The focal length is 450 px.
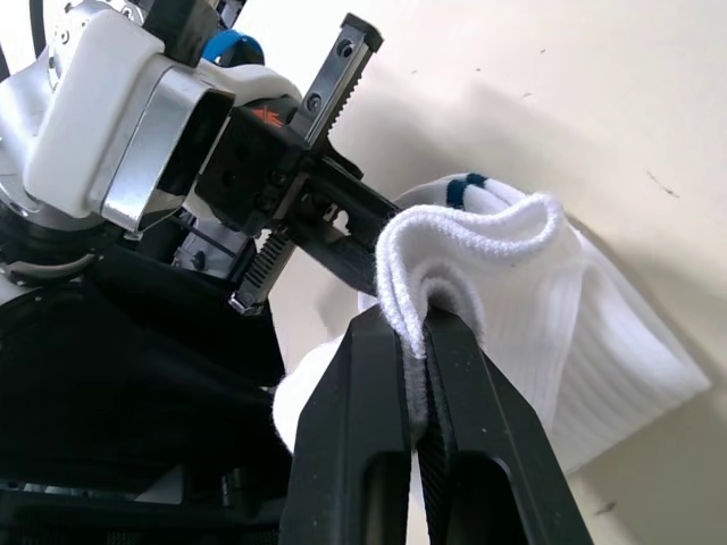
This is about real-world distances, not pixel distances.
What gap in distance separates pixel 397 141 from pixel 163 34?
6.31 inches

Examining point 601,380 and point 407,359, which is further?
point 601,380

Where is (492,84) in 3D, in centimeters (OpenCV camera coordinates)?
(6.0, -8.6, 20.6)

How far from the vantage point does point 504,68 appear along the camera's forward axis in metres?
0.203

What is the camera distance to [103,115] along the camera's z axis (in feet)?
0.317

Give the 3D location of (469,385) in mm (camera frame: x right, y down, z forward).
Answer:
(16, 17, 65)

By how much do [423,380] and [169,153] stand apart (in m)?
0.075

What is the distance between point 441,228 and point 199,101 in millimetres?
61

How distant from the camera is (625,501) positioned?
0.392 ft

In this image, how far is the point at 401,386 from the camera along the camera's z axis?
0.066 metres

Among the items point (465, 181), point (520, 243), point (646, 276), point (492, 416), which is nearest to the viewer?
point (492, 416)

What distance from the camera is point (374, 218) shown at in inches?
5.92

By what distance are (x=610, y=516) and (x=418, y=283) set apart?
96 millimetres

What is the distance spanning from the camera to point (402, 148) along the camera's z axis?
0.242m

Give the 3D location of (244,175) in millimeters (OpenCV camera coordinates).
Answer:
(-35, -28, 132)

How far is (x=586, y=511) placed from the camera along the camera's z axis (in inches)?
4.91

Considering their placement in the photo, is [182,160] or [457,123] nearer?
[182,160]

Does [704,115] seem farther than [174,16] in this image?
Yes

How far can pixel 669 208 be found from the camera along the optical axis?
133 millimetres

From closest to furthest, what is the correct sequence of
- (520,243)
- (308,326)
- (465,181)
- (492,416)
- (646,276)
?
(492,416), (520,243), (646,276), (465,181), (308,326)

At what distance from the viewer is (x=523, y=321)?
11.0cm

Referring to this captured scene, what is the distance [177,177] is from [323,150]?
0.057 metres

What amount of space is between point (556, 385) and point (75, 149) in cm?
12.9
